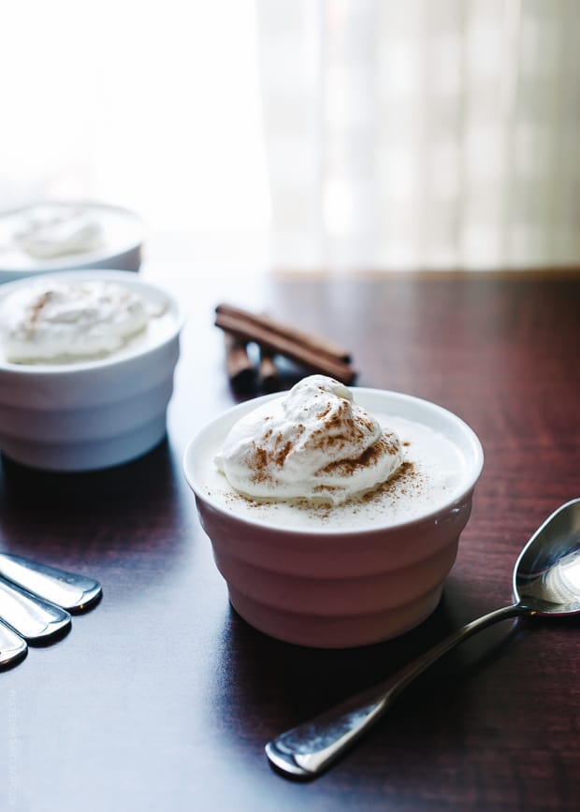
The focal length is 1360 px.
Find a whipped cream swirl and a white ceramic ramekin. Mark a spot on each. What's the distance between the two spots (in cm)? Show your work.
Whipped cream swirl: at (309, 446), depth ~ 43.1 cm
White ceramic ramekin: at (335, 557), depth ~ 41.1 cm
Difference in the image plane ~ 3.4 cm
Depth difference = 43.1 - 41.1 = 2.0 cm
Straight-line distance = sqrt(difference in the image plane**2 + depth difference**2) = sqrt(3.4**2 + 2.0**2) = 3.9 cm
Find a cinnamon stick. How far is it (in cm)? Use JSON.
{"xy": [284, 346], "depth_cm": 64.5}
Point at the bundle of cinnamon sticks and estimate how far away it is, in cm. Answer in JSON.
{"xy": [273, 348], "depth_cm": 64.5}
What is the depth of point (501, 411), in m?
0.59
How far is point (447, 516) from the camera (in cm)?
42.1
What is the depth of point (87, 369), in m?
0.53
